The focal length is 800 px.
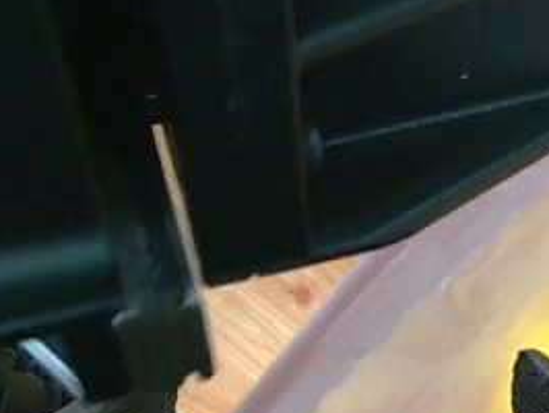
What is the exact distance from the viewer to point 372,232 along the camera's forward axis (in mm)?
78

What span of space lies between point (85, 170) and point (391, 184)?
37 mm

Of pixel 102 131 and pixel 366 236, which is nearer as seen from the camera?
pixel 102 131

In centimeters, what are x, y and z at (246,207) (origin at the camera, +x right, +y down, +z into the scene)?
(-0.2, 0.0, 6.8)

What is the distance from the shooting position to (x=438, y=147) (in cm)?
8.5

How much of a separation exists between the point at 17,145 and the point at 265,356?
0.46m

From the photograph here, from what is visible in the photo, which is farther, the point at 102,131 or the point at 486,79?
the point at 486,79

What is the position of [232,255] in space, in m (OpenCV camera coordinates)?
(-0.004, 0.004, 0.071)

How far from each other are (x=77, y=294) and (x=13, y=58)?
16 millimetres

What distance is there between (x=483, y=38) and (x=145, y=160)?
0.126ft

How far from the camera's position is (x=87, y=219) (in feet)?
0.18

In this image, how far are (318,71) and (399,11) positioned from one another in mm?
11

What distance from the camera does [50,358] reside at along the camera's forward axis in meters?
0.54

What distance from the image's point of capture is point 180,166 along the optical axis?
0.07 m

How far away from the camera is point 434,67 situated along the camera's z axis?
0.08 m

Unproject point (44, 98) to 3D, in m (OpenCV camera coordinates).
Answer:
(-0.013, -0.006, 0.048)

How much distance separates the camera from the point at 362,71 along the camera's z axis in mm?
79

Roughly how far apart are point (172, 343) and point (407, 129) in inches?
1.53

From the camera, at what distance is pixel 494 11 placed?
0.261ft

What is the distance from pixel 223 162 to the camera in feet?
0.21
